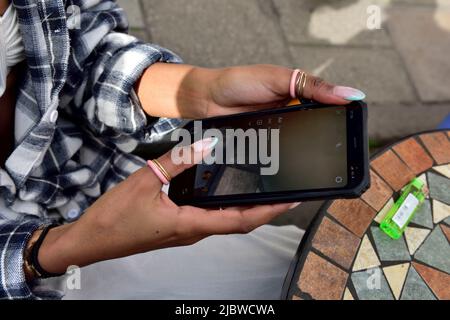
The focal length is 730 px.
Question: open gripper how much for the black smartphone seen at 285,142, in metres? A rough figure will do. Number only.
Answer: 0.07

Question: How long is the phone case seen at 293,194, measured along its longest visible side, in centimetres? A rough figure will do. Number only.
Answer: 15

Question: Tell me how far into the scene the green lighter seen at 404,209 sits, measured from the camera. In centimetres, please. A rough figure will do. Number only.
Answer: 66

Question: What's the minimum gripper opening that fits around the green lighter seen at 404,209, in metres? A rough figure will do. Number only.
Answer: 0.02

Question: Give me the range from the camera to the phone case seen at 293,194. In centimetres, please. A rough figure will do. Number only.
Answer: 56

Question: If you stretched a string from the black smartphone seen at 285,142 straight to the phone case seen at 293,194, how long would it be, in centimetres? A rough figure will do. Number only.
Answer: 5

